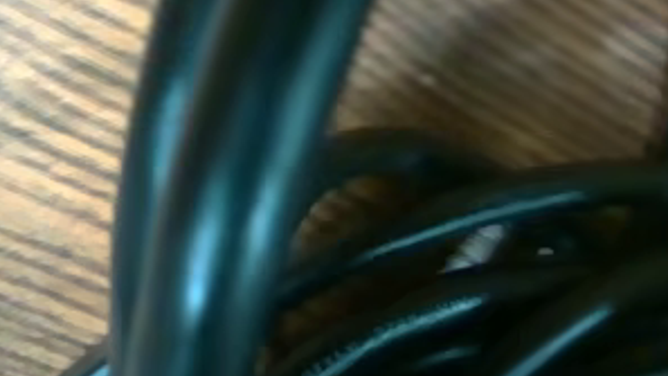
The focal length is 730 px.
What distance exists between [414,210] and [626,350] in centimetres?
2.9

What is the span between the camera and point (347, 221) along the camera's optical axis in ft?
0.32

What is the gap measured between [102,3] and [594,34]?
0.06 m

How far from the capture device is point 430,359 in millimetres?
94

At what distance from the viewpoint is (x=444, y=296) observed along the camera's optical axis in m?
0.09

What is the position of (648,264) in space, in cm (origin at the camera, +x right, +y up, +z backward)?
(3.6, -0.9, -9.3)

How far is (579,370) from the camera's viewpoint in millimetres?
92

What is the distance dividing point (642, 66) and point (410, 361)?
0.05 m

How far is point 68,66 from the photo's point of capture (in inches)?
3.34

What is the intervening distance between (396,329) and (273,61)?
0.05 meters

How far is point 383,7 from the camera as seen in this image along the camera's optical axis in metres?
0.09

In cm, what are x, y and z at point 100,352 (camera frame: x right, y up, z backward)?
(-3.1, -2.2, -9.3)

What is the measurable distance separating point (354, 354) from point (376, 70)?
0.04 m

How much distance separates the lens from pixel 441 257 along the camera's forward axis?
10.0cm

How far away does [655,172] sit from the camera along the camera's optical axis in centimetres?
9.6

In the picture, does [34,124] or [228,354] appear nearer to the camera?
[228,354]

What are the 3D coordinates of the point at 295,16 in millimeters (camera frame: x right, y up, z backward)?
(-3, 13, -57)

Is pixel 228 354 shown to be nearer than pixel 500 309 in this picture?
Yes

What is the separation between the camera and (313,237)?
9.8 cm

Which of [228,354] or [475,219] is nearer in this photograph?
[228,354]
